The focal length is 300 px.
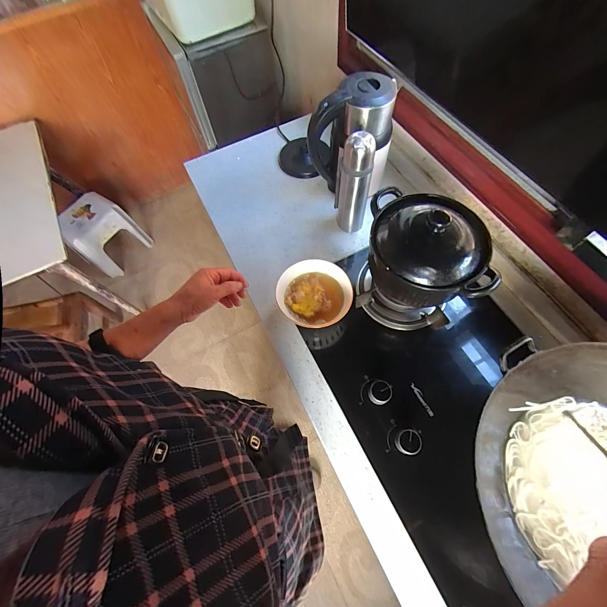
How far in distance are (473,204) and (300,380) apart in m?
0.551

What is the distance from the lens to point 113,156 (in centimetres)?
144.1

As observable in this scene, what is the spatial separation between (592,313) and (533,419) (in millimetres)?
259

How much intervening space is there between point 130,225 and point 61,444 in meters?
1.480

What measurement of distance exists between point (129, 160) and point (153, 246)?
1.376 ft

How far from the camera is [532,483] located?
43.5 cm

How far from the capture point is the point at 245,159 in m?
0.889

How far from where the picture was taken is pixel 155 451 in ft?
0.708

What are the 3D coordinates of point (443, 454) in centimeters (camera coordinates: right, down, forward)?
(29.4, 31.7, 63.8)

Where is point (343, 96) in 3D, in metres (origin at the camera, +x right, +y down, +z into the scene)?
(0.079, -0.407, 0.598)

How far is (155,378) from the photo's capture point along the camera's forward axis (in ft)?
0.993

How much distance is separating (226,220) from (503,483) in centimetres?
77.5

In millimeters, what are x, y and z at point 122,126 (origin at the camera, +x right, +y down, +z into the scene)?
(-813, -798, 1368)

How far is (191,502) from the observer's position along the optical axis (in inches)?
8.77

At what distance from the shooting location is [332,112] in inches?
24.30

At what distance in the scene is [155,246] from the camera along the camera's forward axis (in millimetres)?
1601

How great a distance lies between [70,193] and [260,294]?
1.216m

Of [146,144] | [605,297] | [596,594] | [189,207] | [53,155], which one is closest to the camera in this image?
[596,594]

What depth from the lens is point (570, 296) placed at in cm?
58.3

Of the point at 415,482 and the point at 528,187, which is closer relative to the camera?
the point at 528,187

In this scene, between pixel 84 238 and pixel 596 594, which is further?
pixel 84 238

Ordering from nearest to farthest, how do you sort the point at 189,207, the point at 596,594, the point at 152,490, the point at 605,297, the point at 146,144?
the point at 152,490, the point at 596,594, the point at 605,297, the point at 146,144, the point at 189,207

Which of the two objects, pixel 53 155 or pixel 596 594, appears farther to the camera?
pixel 53 155
